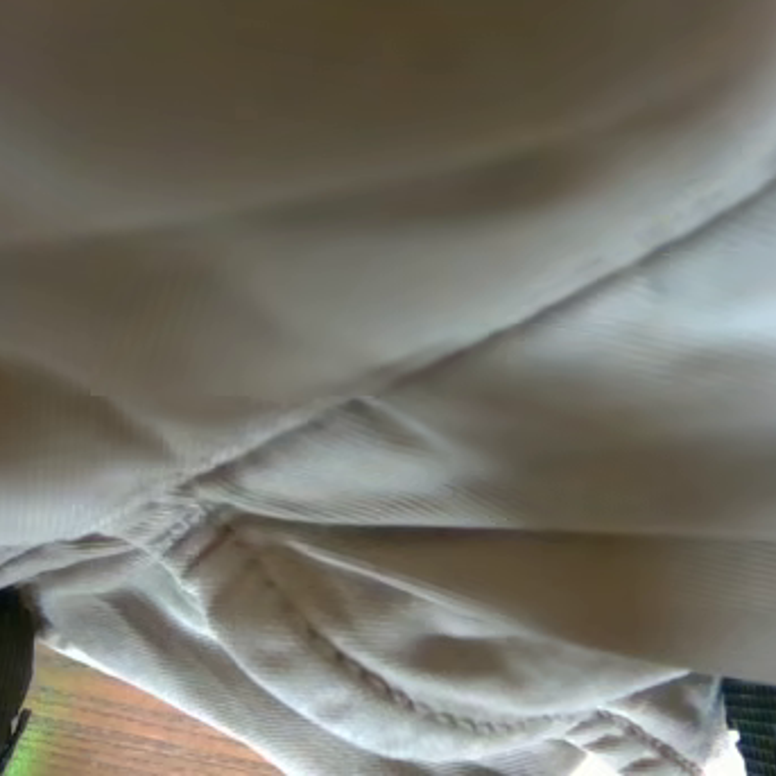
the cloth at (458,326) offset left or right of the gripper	right by 0.8 centimeters
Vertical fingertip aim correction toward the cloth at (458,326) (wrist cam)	up
